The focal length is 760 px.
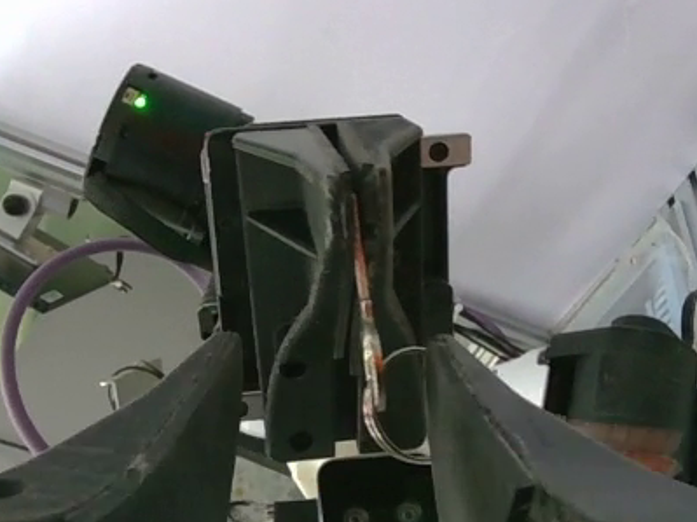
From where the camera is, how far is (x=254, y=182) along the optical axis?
8.14 inches

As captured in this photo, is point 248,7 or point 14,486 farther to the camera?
point 248,7

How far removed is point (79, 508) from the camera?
0.065 meters

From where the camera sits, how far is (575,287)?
0.777 meters

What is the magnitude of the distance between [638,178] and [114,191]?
1.720 feet

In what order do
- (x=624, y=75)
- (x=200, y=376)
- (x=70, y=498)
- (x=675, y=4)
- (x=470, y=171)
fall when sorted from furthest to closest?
(x=470, y=171) → (x=624, y=75) → (x=675, y=4) → (x=200, y=376) → (x=70, y=498)

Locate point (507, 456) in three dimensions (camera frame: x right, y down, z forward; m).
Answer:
(0.018, 0.022, 0.086)

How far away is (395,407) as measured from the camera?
215mm

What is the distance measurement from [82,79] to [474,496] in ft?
2.273

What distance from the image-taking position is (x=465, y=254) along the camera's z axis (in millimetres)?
773

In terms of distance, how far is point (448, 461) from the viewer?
0.363 feet

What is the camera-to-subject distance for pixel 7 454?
216.5 cm

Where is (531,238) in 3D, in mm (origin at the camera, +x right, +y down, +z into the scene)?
(179, -22, 744)

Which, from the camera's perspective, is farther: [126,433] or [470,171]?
[470,171]

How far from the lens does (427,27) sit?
0.614m

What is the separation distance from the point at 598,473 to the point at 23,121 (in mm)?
768

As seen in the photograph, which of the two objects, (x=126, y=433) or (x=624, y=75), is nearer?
(x=126, y=433)

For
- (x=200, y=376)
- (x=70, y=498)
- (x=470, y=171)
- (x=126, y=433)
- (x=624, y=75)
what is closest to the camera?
(x=70, y=498)

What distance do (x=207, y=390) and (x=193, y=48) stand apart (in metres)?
0.600

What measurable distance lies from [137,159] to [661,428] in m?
0.277

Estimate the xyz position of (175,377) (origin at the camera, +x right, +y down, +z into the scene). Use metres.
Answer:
(-0.027, 0.018, 0.115)

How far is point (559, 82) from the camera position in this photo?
630mm

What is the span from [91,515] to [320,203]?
10.1 cm
